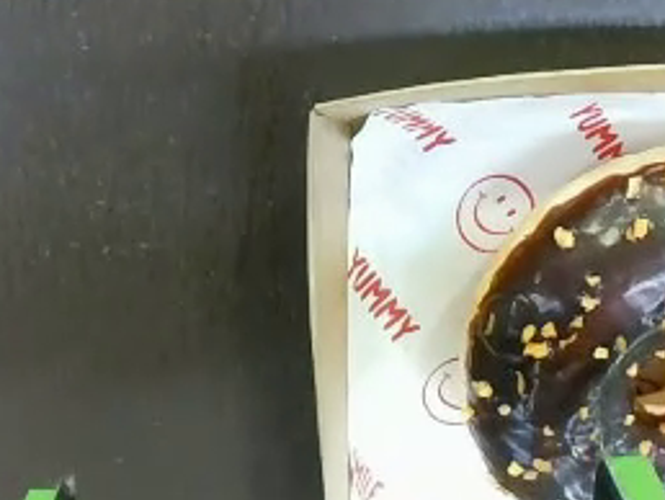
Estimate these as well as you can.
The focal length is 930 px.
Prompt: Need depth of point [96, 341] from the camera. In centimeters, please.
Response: 21.4 cm

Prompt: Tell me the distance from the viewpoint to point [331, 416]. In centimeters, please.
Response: 20.3 cm

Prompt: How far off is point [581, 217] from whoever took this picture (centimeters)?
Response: 17.8 cm

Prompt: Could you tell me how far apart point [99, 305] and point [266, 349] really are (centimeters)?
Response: 4.0 cm

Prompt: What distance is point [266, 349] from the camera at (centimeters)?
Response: 21.6 cm

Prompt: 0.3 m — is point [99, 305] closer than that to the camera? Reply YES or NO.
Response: YES

